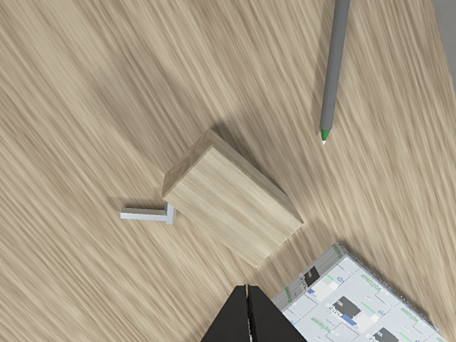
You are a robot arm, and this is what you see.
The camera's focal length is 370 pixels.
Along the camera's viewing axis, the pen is 9.1 in out.
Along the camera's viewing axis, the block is 8.9 in out.
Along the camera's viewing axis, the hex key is 10.1 in out.
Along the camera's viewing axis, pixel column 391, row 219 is 11.4 in out.
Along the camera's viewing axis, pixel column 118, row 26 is 8.5 in out.
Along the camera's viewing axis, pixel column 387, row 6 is 9.0 in out.
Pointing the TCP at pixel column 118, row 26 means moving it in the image up.
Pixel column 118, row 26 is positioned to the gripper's left.
